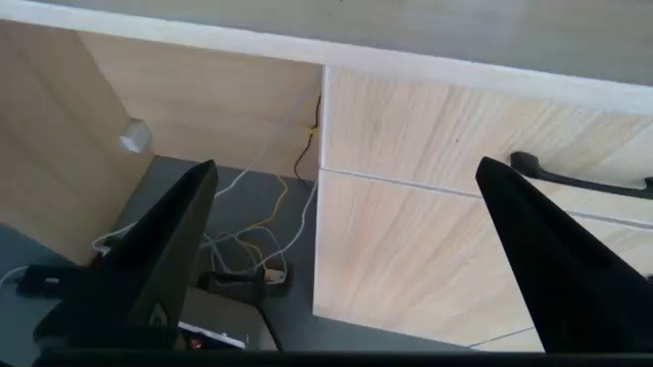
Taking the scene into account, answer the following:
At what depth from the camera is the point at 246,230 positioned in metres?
1.169

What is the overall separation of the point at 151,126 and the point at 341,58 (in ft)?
3.727

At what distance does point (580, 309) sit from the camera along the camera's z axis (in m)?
0.073

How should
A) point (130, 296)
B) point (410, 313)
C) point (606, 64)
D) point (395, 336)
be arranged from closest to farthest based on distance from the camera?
point (130, 296)
point (606, 64)
point (410, 313)
point (395, 336)

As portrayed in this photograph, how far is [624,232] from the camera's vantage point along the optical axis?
0.401 m

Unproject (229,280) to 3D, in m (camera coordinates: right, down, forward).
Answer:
(-0.310, 0.322, 1.097)

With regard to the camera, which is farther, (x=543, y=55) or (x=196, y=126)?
(x=196, y=126)

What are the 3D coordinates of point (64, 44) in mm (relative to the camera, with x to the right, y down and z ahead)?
(-662, -352, 857)

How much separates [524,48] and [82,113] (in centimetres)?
109.7

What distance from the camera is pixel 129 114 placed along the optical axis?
1.137m

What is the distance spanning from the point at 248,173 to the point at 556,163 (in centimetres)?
109.3

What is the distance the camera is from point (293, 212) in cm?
120.1

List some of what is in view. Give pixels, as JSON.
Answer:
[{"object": "drawer fronts", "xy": [480, 214]}]

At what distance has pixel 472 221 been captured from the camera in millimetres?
423

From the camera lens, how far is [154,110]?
43.36 inches

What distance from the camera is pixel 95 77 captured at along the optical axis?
967 millimetres

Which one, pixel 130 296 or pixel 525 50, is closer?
pixel 130 296

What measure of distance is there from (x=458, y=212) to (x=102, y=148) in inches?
42.53
